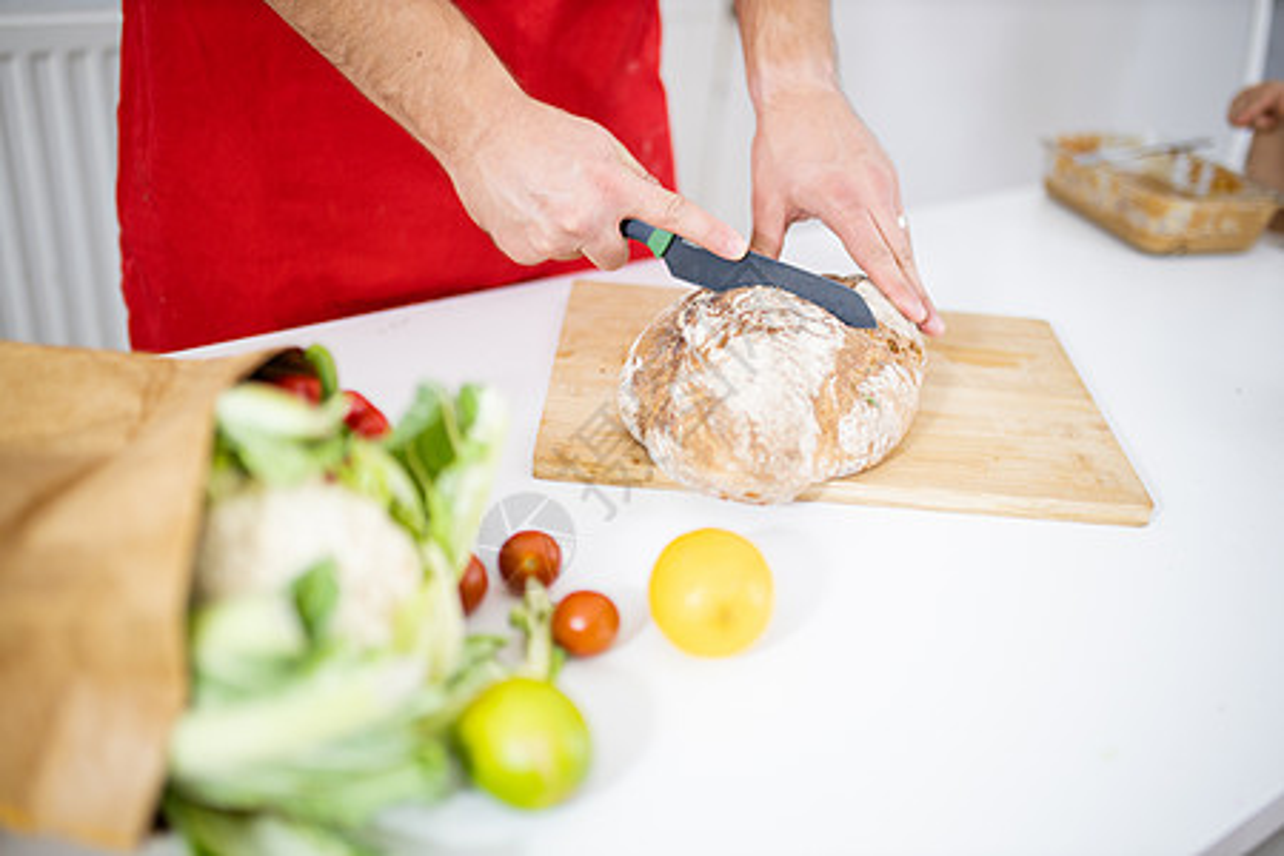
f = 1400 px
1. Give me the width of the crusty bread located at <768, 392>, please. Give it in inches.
~7.8 inches
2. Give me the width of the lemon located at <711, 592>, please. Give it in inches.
~2.6 inches
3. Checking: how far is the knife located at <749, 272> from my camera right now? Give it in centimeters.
~96.3 centimeters
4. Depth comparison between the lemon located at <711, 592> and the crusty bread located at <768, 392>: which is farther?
the crusty bread
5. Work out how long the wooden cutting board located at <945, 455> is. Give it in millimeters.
~417 millimeters
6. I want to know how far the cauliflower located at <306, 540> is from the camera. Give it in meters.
~0.653 meters
